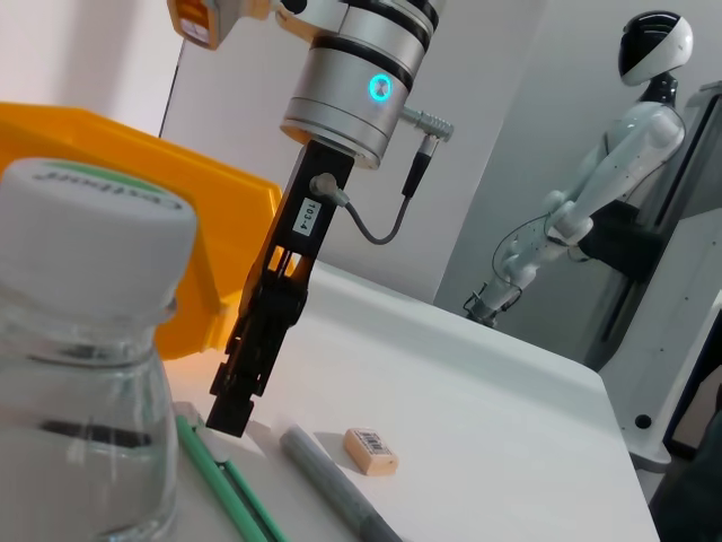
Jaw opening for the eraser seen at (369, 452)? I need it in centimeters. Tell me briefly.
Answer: I'd say 2.2 cm.
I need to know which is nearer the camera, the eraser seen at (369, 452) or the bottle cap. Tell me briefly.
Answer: That's the bottle cap.
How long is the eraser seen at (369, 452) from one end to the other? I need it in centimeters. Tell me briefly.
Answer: Estimated 3.6 cm.
